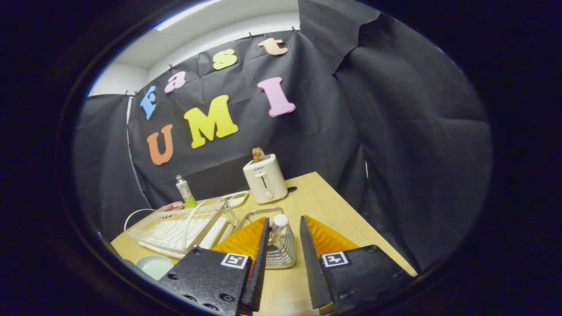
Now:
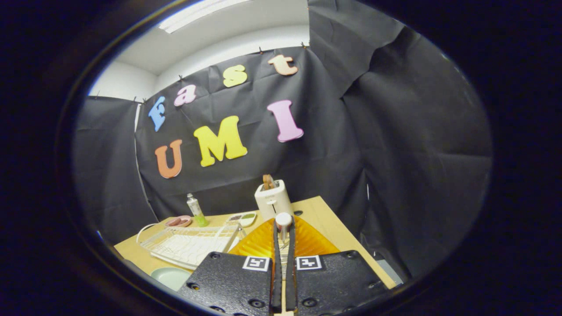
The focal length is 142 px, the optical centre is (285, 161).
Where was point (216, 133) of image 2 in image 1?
[206, 113]
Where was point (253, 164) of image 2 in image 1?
[244, 141]
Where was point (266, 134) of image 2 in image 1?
[257, 110]
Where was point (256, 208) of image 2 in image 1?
[247, 186]
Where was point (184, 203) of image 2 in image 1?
[175, 188]
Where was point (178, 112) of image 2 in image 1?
[169, 98]
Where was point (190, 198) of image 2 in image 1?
[179, 180]
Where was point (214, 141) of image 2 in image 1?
[204, 121]
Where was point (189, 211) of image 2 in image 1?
[180, 195]
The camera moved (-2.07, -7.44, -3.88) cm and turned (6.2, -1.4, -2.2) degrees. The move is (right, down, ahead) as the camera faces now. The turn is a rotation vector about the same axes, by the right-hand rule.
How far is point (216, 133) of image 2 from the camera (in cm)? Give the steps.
In image 1: (206, 113)
Lens distortion: too large to triangulate
Estimated depth ≈ 87.5 cm
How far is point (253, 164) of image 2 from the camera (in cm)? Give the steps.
In image 1: (244, 141)
Lens distortion: small
With the camera's turn undone = (244, 141) rotated by (-6.2, 1.4, 2.2) degrees = (249, 155)
Shift in y = 155 − 164 = -9 px, too small to triangulate
Estimated depth ≈ 86.7 cm
